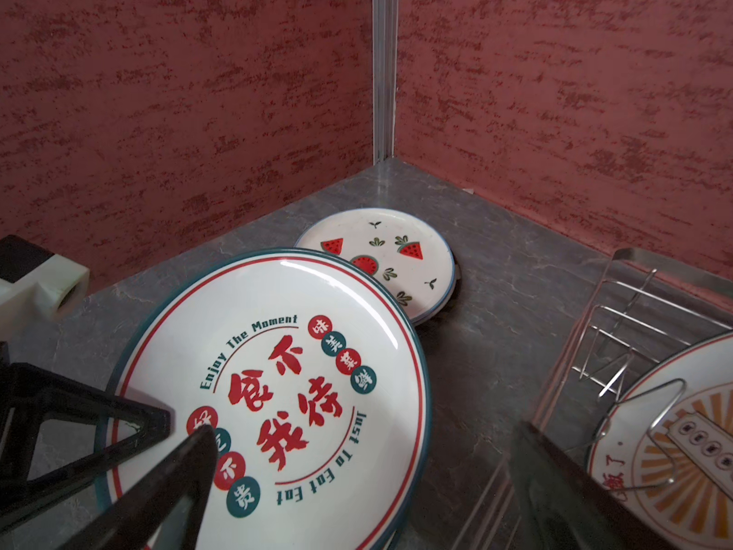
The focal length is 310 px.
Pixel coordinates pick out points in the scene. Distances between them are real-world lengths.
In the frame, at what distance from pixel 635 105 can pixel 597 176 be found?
3.51 inches

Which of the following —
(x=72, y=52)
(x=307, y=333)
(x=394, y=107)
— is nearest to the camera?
(x=307, y=333)

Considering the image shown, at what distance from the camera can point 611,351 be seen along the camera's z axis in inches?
13.60

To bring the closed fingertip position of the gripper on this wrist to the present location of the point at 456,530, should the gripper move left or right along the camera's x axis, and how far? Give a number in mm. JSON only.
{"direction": "right", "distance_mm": 72}

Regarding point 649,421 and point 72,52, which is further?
point 72,52

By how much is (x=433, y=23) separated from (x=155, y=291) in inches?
23.15

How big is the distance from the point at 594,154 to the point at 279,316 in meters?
0.463

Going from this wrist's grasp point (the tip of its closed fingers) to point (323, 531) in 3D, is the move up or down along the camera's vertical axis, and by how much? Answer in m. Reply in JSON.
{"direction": "down", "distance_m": 0.083}

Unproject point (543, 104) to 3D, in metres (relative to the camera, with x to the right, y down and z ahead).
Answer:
(0.254, -0.230, 0.447)

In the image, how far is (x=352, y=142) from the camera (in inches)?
26.41

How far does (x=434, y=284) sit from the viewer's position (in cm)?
37.6

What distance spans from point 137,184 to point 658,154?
0.690 metres

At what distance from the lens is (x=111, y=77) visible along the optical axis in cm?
36.6

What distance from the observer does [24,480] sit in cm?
13.5

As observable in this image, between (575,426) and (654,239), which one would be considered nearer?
(575,426)

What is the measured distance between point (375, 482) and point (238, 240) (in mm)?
412

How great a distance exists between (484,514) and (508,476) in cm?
3.6

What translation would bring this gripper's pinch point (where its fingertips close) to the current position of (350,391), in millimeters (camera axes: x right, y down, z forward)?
(-8, 28, 122)

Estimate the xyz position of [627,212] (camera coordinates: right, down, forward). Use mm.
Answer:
(357, -81, 432)

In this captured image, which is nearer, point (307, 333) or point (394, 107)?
point (307, 333)

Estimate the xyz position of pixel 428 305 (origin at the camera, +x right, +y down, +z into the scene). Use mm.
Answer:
(68, 32, 347)

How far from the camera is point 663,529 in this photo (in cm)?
18.9

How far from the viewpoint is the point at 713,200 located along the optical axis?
36.4 cm

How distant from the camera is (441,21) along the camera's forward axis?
1.642ft

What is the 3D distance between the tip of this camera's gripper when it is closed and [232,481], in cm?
13.3

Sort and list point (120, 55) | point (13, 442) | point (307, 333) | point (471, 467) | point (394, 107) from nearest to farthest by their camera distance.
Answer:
point (13, 442) < point (307, 333) < point (471, 467) < point (120, 55) < point (394, 107)

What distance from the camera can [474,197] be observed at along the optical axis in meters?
0.564
